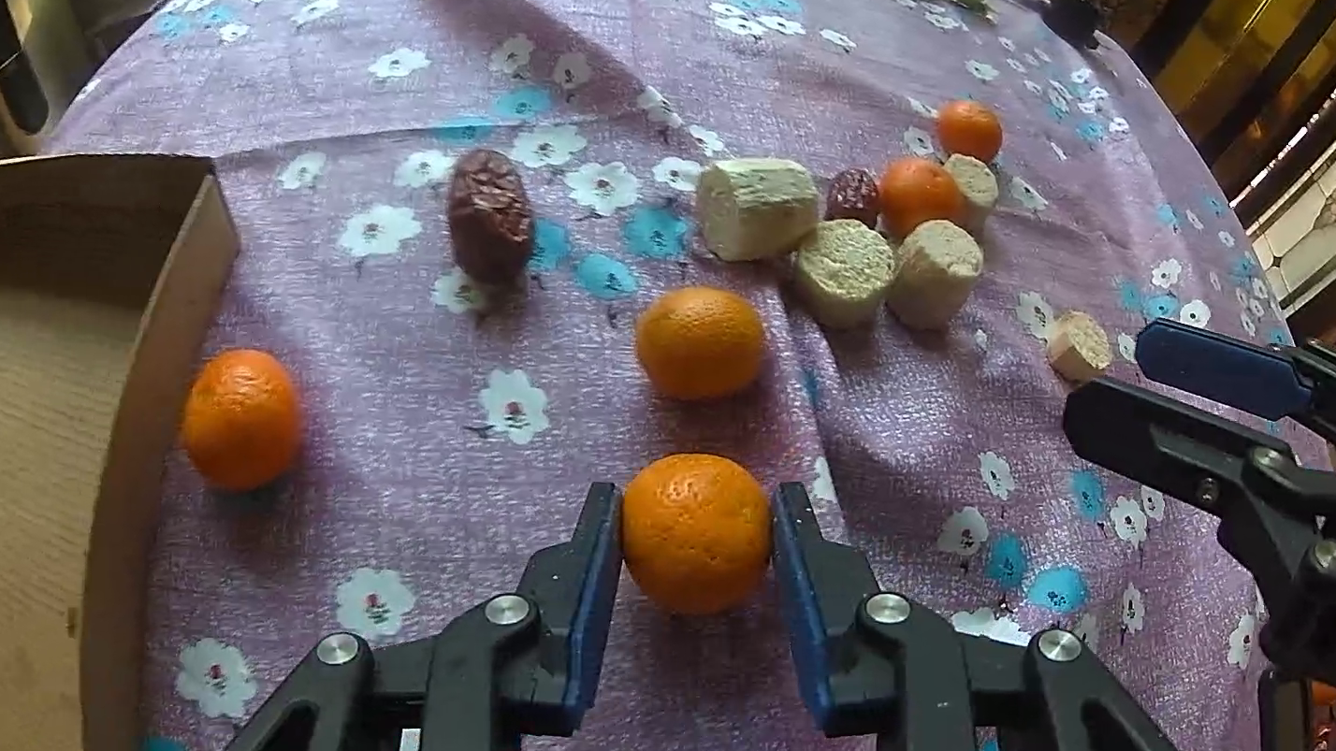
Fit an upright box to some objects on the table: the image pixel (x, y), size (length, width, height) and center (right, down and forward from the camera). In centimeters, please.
- brown dried date: [489, 212], [3.8, 2.4, 2.4], [-5.3, -4.6, 16.2] cm
- beige cylindrical chunk: [749, 209], [3.4, 2.5, 3.2], [2.5, -4.6, 17.3] cm
- beige cylindrical chunk: [844, 269], [3.1, 3.0, 2.3], [5.2, -3.1, 17.6] cm

